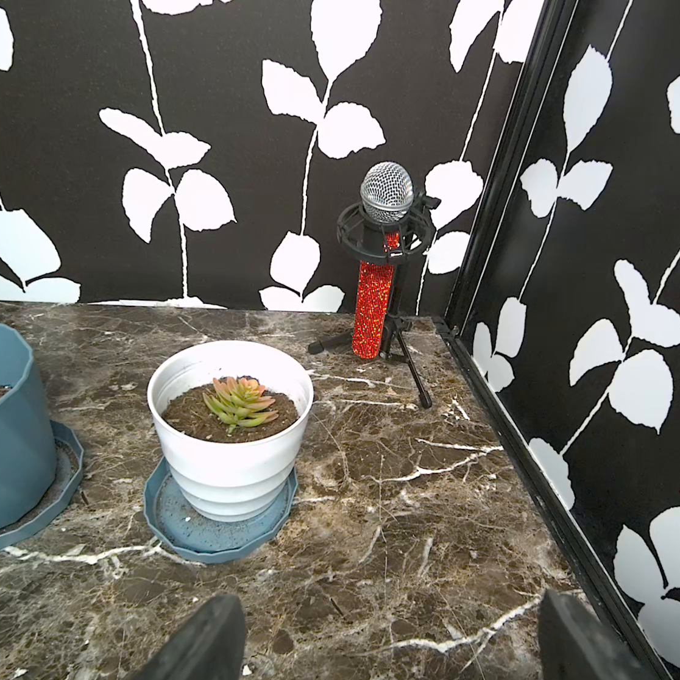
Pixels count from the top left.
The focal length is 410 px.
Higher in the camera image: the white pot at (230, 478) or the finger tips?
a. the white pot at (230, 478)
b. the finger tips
a. the white pot at (230, 478)

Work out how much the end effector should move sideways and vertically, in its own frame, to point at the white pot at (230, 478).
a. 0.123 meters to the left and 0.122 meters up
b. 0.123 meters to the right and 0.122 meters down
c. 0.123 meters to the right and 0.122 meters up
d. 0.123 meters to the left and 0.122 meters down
d. 0.123 meters to the left and 0.122 meters down

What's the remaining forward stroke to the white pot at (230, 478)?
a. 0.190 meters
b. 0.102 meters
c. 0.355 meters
a. 0.190 meters

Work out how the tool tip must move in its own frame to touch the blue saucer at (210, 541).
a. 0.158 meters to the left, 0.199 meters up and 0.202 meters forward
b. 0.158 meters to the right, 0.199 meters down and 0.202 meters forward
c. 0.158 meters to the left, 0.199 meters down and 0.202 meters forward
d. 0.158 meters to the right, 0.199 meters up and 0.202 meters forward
c. 0.158 meters to the left, 0.199 meters down and 0.202 meters forward

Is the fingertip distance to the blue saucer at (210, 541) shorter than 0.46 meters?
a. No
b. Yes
b. Yes

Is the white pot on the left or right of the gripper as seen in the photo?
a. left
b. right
a. left

